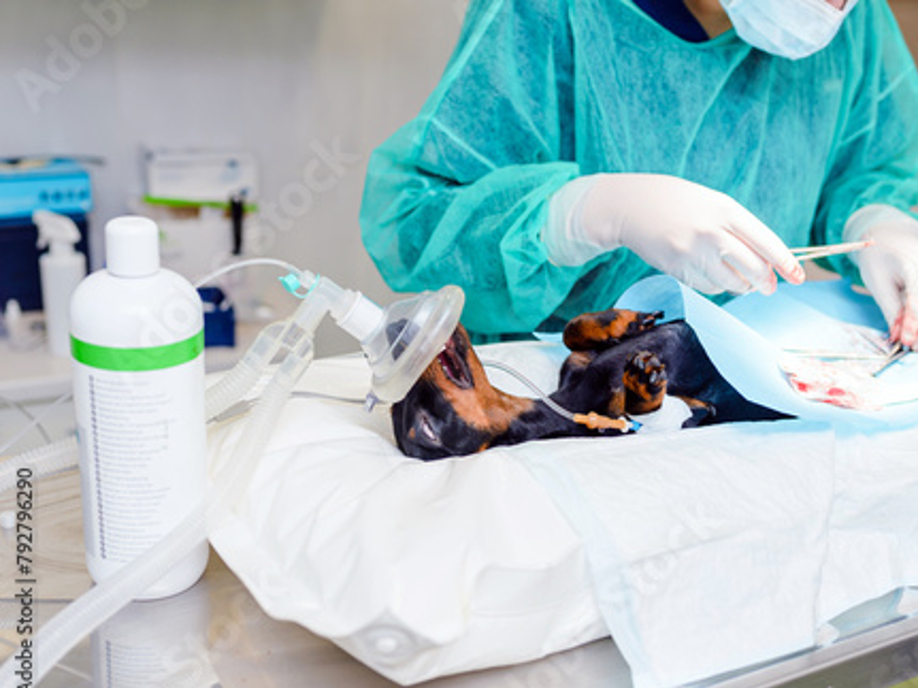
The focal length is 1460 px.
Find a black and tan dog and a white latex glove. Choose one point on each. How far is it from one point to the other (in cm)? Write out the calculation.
Black and tan dog: pixel (584, 386), depth ≈ 105.2 cm
White latex glove: pixel (667, 231), depth ≈ 111.6 cm
Difference across the image ≈ 13.5 cm
Depth difference = 111.6 − 105.2 = 6.4 cm
Straight-line distance = √(difference across the image² + depth difference²) = √(13.5² + 6.4²) = 14.9 cm
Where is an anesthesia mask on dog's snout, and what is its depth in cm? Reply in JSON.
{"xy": [390, 331], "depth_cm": 92.9}
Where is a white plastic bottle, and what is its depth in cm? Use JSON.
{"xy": [139, 405], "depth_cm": 84.8}
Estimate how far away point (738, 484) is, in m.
0.956
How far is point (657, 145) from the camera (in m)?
1.319
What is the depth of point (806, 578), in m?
0.952
